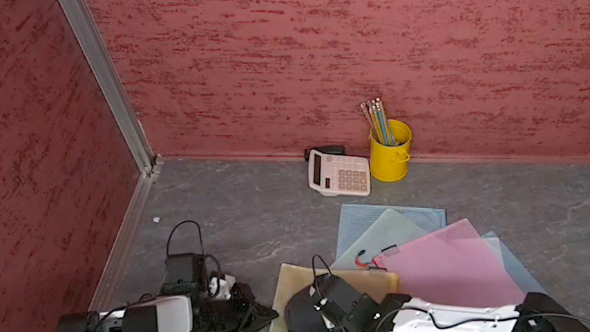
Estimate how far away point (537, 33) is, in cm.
99.1
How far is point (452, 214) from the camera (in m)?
1.136
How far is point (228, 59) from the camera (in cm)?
104.2
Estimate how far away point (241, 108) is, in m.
1.143
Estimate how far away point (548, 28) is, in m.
0.985
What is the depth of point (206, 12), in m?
0.959
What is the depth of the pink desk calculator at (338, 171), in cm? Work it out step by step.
True size ≈ 15.0 cm
Endpoints: (307, 171), (369, 171)
Apparent size = 369 - 307 = 62 px
Focal length ≈ 500 px
Depth = focal length * true size / apparent size = 500 * 15.0 / 62 = 121.0 cm
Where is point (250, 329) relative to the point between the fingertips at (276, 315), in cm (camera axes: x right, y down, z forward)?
-3.2, 0.9, -7.6
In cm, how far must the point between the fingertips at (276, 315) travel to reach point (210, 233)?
27.0
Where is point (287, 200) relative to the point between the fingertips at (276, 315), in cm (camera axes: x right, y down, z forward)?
-1.2, -21.8, 21.4
